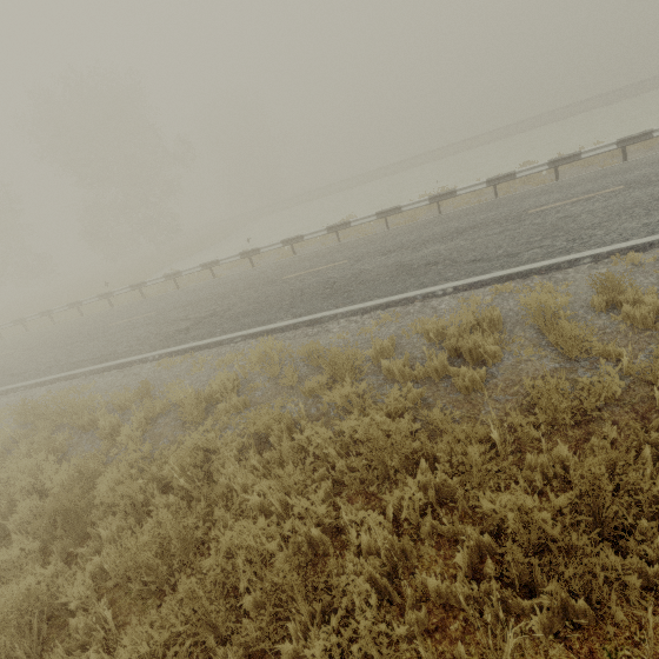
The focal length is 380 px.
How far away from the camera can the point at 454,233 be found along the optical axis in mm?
10700

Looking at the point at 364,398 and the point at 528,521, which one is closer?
the point at 528,521

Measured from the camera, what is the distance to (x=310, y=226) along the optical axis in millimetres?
27374

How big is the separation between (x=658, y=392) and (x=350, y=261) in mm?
8503

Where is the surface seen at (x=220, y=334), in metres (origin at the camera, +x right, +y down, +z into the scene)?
(-2.78, 0.12, 9.52)

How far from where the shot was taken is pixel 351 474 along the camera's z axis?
4.14m

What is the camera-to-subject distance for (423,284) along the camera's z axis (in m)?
8.31

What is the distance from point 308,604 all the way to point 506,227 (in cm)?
946

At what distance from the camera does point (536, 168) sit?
13.0 meters

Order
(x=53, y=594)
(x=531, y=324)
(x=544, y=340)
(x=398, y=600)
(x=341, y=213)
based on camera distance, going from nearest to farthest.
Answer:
(x=398, y=600)
(x=53, y=594)
(x=544, y=340)
(x=531, y=324)
(x=341, y=213)

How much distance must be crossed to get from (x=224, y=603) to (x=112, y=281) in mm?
29981

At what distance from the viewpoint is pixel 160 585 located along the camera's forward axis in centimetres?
387

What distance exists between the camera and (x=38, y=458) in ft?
20.2

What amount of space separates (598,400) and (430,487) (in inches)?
86.5

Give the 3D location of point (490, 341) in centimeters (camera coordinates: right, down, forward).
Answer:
(225, 16, 537)

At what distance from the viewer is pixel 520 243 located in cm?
856

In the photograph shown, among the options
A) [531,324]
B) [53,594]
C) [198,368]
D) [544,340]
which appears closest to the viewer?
[53,594]

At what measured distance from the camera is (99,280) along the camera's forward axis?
111 ft

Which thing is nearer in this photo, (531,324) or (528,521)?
(528,521)

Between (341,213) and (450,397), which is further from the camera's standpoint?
(341,213)
